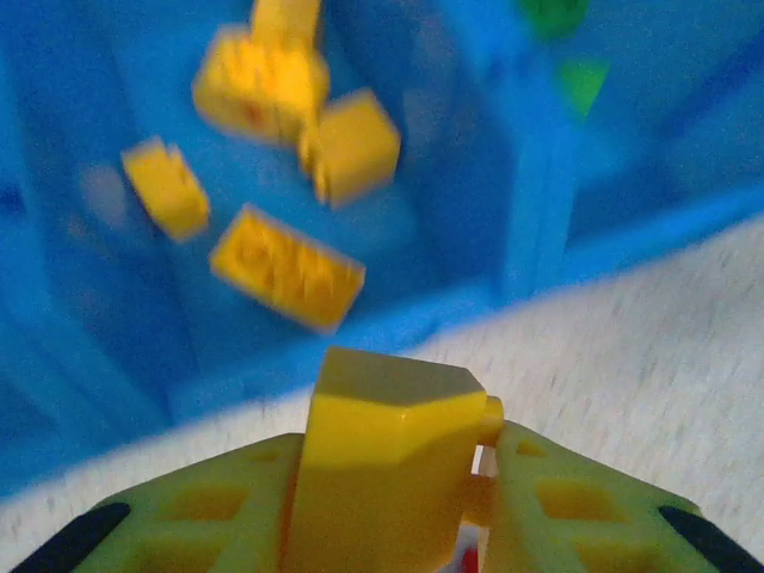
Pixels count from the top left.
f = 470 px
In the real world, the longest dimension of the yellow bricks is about 69 mm.
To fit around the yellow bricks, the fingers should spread 35 mm.
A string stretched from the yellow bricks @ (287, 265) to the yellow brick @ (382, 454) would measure 156 mm.
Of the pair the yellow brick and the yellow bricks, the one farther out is the yellow bricks.
